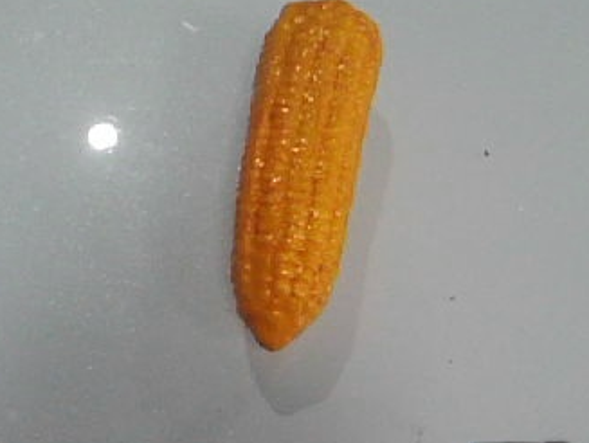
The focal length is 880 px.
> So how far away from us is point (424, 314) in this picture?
About 335 mm
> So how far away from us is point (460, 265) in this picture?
About 345 mm
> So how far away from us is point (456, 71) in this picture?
About 384 mm
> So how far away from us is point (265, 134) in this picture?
About 320 mm
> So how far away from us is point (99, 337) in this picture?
About 321 mm
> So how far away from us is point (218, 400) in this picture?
About 314 mm
